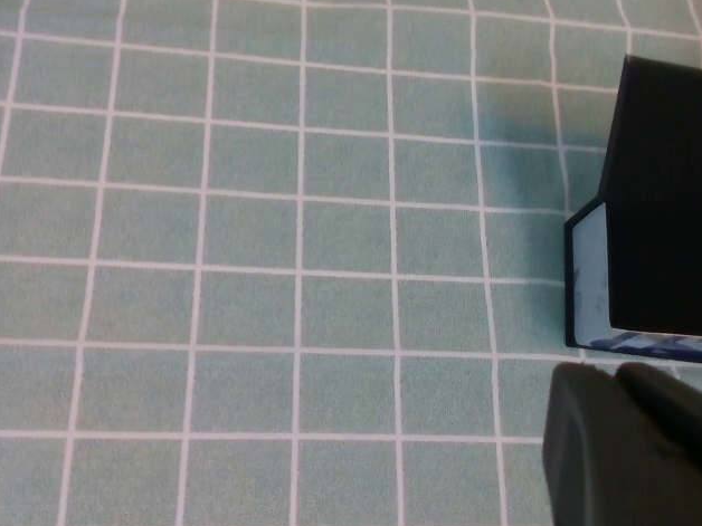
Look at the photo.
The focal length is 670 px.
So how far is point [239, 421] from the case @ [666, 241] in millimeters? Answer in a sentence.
My estimate is 215 mm.
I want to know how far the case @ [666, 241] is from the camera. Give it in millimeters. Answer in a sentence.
The depth is 320 mm.
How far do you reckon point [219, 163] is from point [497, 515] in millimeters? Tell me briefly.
Estimated: 218 mm.
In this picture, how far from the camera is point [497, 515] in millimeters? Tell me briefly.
307 mm or so.
